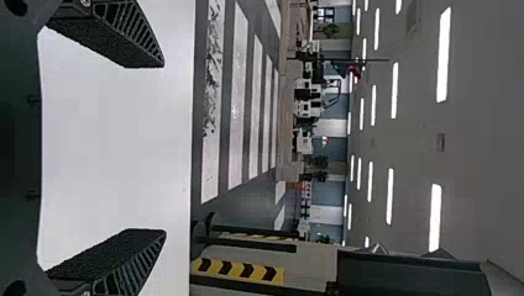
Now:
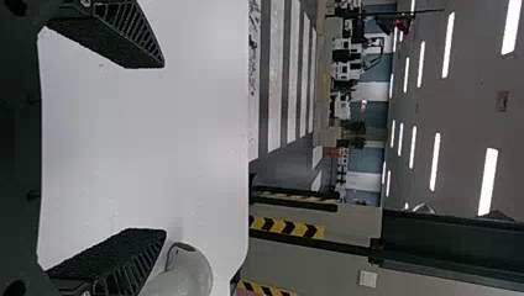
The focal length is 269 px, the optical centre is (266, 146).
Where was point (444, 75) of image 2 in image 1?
[393, 116]
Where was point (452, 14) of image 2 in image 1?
[396, 64]
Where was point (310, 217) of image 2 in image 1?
[270, 259]
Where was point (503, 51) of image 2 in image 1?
[438, 99]
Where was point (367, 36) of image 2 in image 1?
[326, 77]
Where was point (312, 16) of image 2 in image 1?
[274, 58]
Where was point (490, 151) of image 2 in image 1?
[434, 187]
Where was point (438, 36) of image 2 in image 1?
[386, 81]
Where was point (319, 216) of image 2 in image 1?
[279, 257]
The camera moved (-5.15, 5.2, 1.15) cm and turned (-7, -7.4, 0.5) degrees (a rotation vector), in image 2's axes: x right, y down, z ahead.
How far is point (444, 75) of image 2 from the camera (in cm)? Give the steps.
Match in image 1: (393, 116)
Lens distortion: small
Corrected for the turn = (393, 116) rotated by (7, 7.4, -0.5) degrees = (442, 77)
Shift in x = 442 - 444 = -2 px, too small to triangulate
Depth by eye ~ 544.1 cm
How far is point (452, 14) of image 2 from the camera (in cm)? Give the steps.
Match in image 1: (396, 64)
Lens distortion: small
Corrected for the turn = (396, 64) rotated by (7, 7.4, -0.5) degrees = (449, 17)
Shift in x = 449 - 452 = -3 px, too small to triangulate
Depth by eye ~ 520.3 cm
